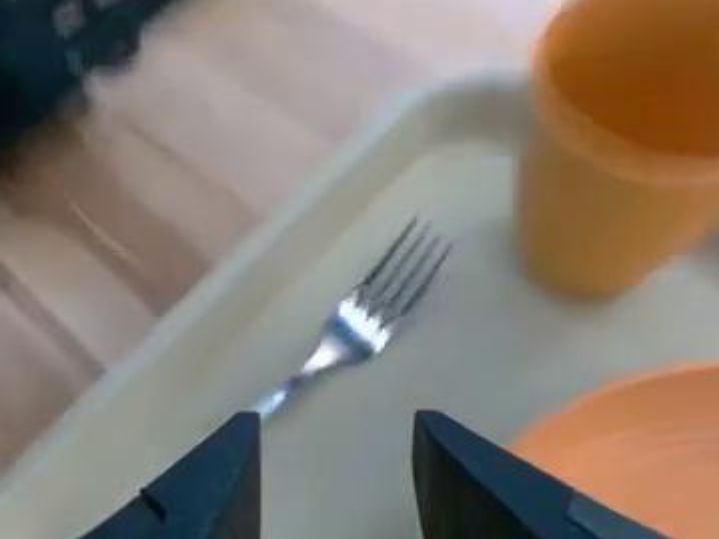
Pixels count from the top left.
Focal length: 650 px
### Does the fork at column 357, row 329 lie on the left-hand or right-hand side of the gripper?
Measured against the claw, the fork at column 357, row 329 lies right.

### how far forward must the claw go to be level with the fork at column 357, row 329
Measured along the approach axis, the fingertips are short of the fork at column 357, row 329 by 0.162 meters.

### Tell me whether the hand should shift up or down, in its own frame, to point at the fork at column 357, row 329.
To aim directly at the fork at column 357, row 329, the end effector must shift, in its own frame, down.

